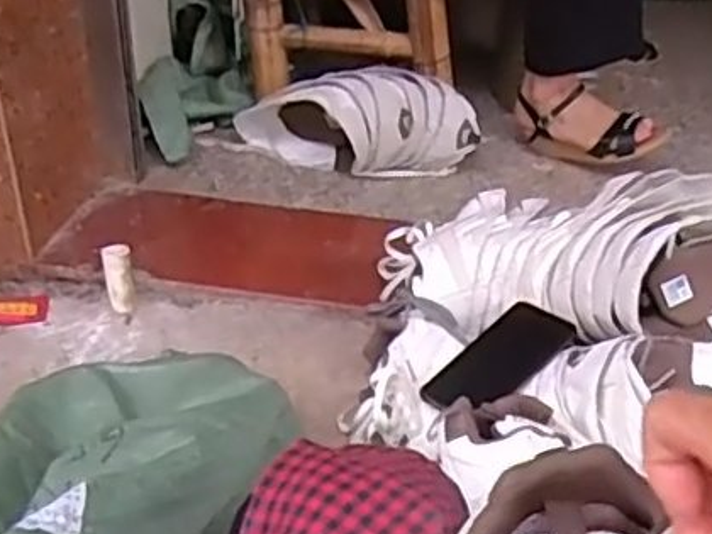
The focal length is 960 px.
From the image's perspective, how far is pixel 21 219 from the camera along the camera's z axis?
1.16 m

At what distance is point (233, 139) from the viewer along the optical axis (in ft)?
4.81

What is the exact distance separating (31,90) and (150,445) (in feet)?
2.11

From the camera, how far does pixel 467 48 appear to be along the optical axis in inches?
63.72

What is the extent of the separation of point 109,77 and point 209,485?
781 mm

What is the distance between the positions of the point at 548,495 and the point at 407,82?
1.00 metres

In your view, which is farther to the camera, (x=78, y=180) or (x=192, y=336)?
(x=78, y=180)

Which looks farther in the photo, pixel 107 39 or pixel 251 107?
pixel 251 107

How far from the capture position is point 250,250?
124.5 cm

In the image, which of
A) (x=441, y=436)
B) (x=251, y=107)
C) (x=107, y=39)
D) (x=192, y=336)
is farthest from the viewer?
(x=251, y=107)

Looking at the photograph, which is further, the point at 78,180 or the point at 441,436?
the point at 78,180

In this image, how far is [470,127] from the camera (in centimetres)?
135.9

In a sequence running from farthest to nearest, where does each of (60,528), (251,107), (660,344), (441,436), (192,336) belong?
(251,107), (192,336), (660,344), (441,436), (60,528)

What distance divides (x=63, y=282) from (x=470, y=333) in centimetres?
51.0

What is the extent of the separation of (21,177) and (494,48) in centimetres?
79.8

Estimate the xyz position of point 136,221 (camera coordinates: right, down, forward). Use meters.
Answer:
(-0.287, -0.059, 1.283)

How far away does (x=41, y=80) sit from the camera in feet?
3.88

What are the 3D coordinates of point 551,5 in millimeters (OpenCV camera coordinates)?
(270, -359, 1338)

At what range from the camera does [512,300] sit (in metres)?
1.00

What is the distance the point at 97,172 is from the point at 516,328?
2.152 ft

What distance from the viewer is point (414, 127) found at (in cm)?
133.5

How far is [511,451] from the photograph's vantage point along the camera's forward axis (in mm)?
744

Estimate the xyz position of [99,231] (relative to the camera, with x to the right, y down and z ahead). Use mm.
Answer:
(-329, -45, 1260)
